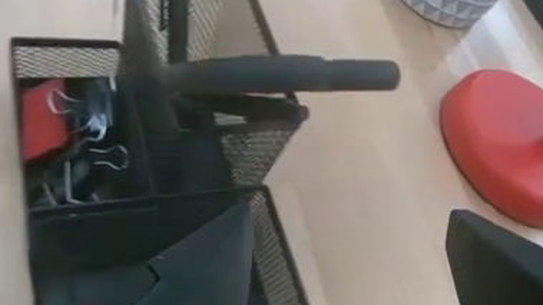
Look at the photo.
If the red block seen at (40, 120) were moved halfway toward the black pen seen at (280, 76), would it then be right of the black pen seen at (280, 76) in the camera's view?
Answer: no
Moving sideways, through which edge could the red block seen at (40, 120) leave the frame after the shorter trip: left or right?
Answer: left
